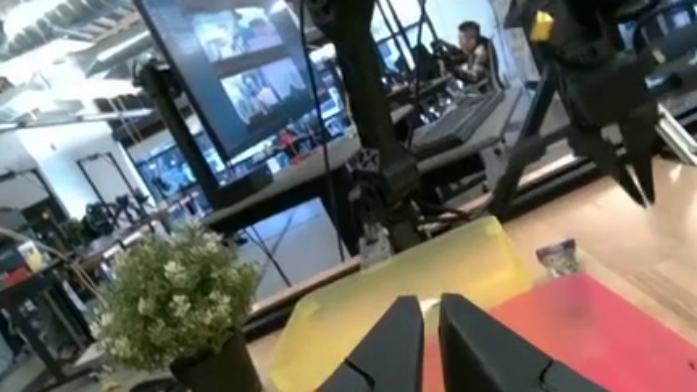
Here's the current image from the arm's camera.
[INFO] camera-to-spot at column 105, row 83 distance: 4.95 meters
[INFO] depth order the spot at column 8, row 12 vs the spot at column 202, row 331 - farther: the spot at column 8, row 12
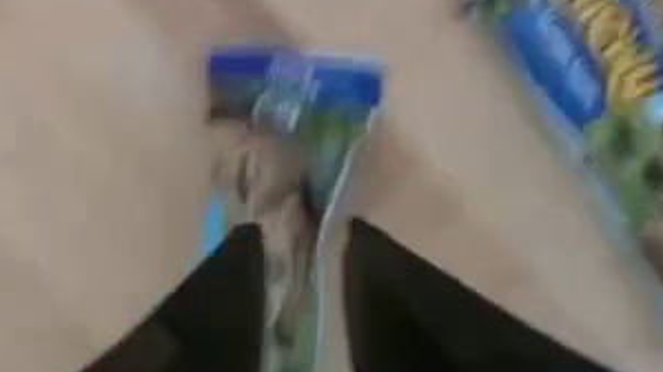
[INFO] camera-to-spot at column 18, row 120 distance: 0.17 meters
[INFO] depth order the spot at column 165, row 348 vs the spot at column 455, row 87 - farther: the spot at column 455, row 87
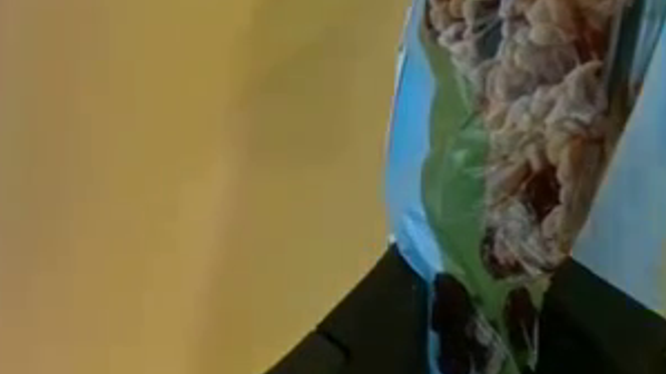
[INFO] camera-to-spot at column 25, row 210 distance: 0.17 meters
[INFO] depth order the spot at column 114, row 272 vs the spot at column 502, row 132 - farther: the spot at column 114, row 272
